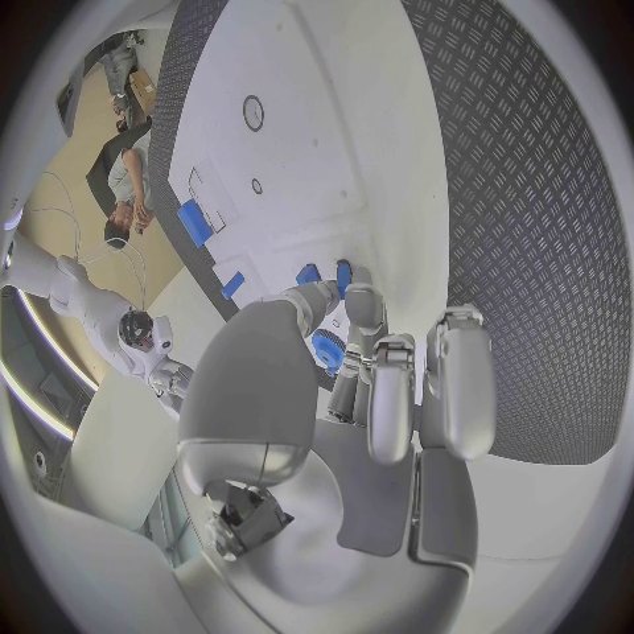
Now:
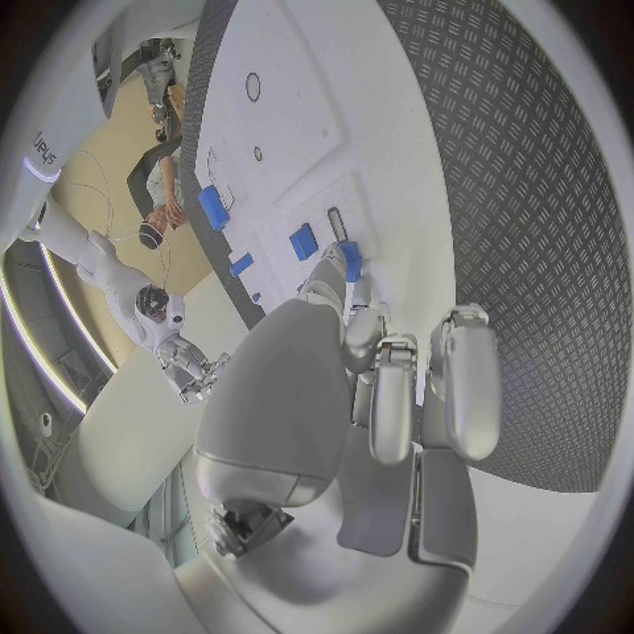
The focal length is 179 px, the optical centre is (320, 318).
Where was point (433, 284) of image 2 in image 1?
[428, 326]
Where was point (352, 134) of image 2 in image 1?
[371, 199]
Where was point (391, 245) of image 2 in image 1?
[396, 295]
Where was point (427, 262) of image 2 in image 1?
[425, 311]
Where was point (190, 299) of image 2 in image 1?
[165, 301]
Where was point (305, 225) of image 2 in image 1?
[311, 265]
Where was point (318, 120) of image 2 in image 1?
[337, 178]
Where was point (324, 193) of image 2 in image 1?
[335, 244]
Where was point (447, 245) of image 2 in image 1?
[443, 302]
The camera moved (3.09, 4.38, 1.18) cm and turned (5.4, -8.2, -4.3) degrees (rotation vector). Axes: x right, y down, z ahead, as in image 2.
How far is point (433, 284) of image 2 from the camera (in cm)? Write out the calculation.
In image 1: (428, 326)
Lens distortion: too large to triangulate
Estimated depth: about 10.9 cm
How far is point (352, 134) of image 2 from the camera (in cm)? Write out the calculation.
In image 1: (371, 199)
Lens distortion: too large to triangulate
Estimated depth: about 8.8 cm
